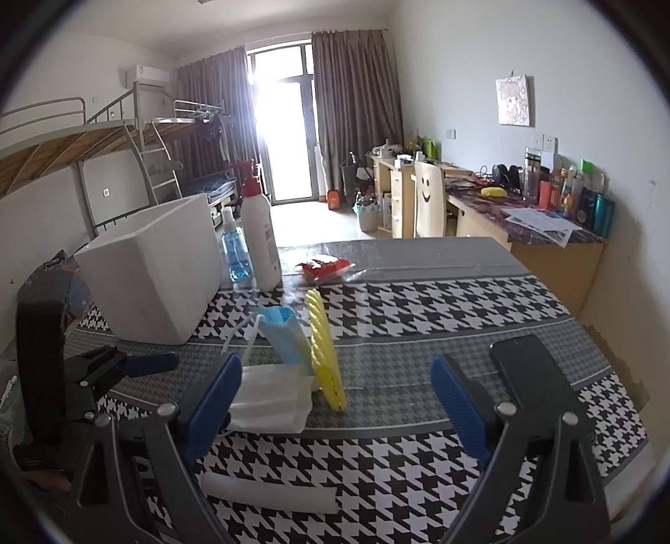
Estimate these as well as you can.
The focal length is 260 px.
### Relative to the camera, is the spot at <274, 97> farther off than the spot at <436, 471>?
Yes.

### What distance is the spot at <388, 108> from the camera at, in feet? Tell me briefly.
Looking through the camera, the spot at <388, 108> is about 8.7 ft away.

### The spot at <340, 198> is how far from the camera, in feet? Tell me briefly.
The distance between the lens and the spot at <340, 198> is 10.2 ft.

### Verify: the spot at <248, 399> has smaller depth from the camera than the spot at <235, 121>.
Yes.

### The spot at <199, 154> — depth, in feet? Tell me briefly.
The estimated depth of the spot at <199, 154> from the camera is 9.5 ft.

